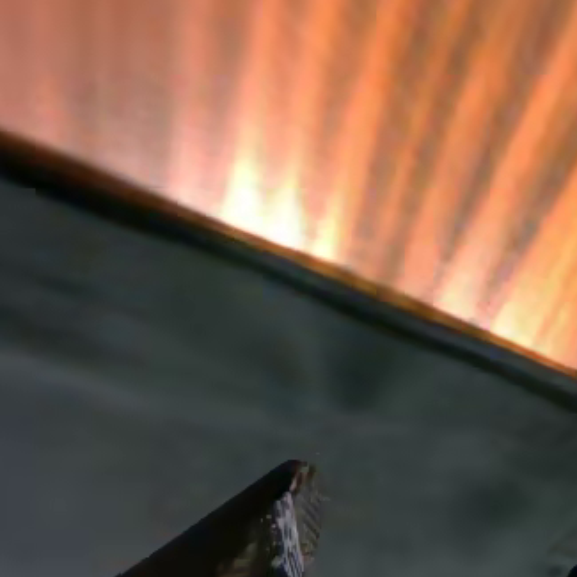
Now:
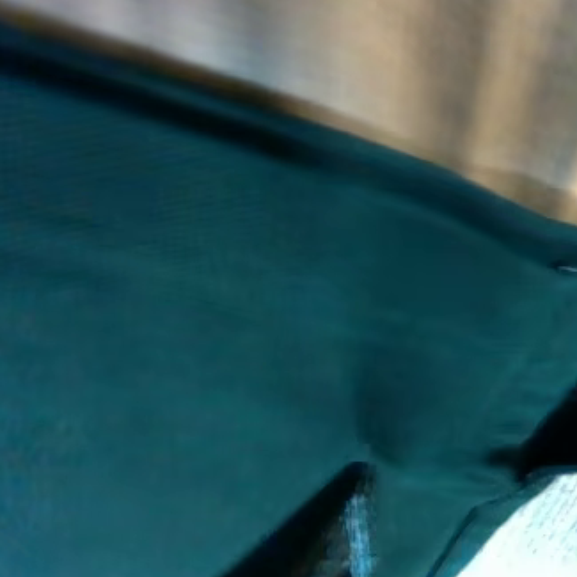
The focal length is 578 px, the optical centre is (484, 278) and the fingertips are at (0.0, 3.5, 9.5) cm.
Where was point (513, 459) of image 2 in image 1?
[565, 573]
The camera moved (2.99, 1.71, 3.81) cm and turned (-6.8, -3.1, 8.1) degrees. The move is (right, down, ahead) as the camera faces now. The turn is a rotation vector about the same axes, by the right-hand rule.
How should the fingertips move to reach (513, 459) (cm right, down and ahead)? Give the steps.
Match in image 1: (565, 573)
Lens distortion: small
With the camera's turn undone = (565, 573) rotated by (6.8, 3.1, -8.1) degrees = (627, 478)
Shift in x = 627 - 513 = 114 px
Pixels from centre = 627 - 484 = 143 px
Depth = (focal length * move right - pixels from centre * move ahead) / shift = (578 * 2.99 - 143 * 3.81) / 114 = (1728.22 - 544.83) / 114 = 1183.39 / 114 = 10.4 cm
Right of the camera = (x - centre x) * depth / focal length = (513 - 484) * 10.4 / 578 = 0.5 cm
Down from the camera = (y - centre y) * depth / focal length = (459 - 278) * 10.4 / 578 = 3.3 cm
Offset = (right, down, depth) - fingertips = (0.5, 3.3, 10.4) - (0.0, 3.5, 9.5) = (0.5, -0.2, 0.9) cm
Between the fingers? maybe
